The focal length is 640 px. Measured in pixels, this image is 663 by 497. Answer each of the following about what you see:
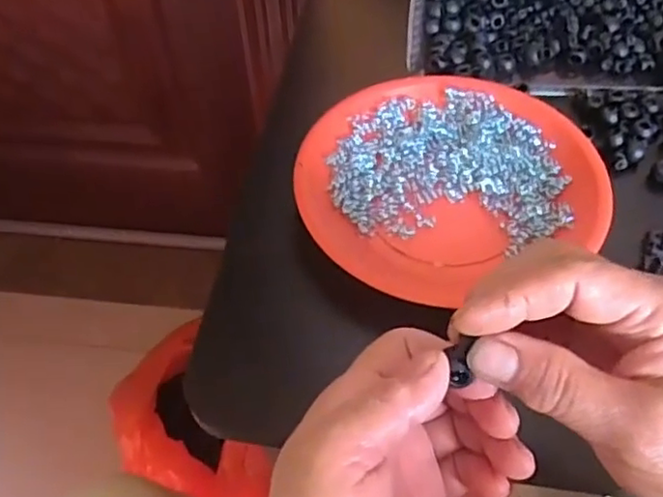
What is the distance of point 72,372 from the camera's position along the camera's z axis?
4.471 feet

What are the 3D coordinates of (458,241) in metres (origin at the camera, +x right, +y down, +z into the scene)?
(0.081, -0.005, 0.409)

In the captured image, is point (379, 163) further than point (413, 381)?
Yes

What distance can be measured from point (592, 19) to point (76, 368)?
1.223 m

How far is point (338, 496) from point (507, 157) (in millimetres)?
298

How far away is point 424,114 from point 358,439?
301 mm

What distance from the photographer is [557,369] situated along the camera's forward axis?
0.714ft

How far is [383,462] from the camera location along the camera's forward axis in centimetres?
21.9

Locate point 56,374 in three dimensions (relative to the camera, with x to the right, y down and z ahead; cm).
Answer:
(-58.0, 26.6, 135.1)

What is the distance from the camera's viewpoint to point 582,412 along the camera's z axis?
8.39 inches

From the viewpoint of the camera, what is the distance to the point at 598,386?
0.707ft

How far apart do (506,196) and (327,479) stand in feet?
0.882

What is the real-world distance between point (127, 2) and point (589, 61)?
0.683 meters

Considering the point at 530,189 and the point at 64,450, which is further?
the point at 64,450

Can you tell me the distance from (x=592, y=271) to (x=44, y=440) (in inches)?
54.35

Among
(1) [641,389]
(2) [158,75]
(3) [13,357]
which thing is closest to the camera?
(1) [641,389]

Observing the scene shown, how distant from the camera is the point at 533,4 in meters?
0.524

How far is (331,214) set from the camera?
40.8cm

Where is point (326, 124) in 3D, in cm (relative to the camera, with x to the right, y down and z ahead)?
(-0.4, -8.6, 44.5)

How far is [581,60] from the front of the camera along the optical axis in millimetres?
499

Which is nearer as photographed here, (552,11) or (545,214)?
(545,214)

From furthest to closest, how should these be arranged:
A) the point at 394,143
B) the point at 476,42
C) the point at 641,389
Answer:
1. the point at 476,42
2. the point at 394,143
3. the point at 641,389

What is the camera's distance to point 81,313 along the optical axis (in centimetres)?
135.4
